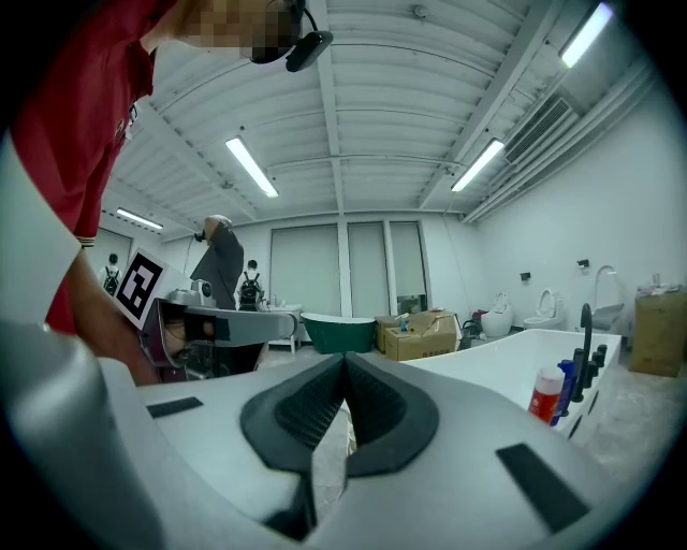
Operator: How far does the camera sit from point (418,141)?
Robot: 176.3 centimeters
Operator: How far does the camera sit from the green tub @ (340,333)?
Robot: 246.5 centimeters
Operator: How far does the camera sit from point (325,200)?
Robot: 320.3 centimeters
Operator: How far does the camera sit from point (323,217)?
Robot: 354.0 centimeters
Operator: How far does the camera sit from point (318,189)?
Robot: 283.6 centimeters
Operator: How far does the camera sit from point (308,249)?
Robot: 351.9 centimeters
